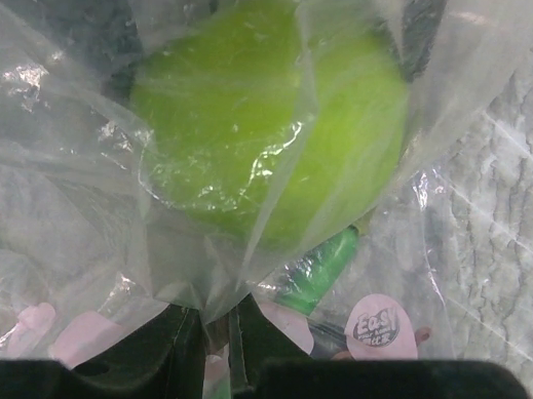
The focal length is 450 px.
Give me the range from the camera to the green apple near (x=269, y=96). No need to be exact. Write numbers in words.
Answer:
Five inches.
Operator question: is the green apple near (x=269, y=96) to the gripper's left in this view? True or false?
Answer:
False.
